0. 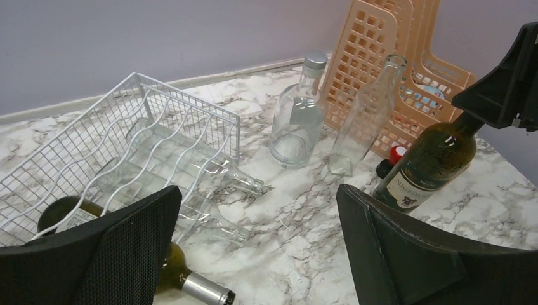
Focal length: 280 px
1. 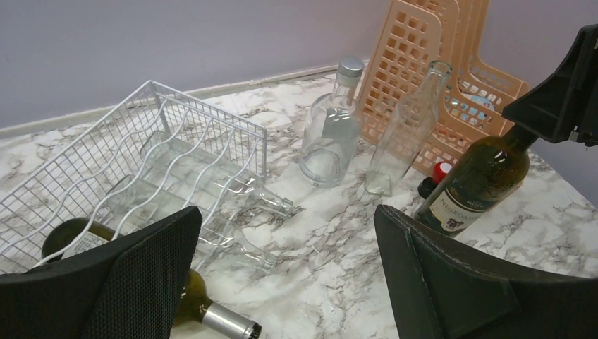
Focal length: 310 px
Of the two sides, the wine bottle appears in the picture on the right.
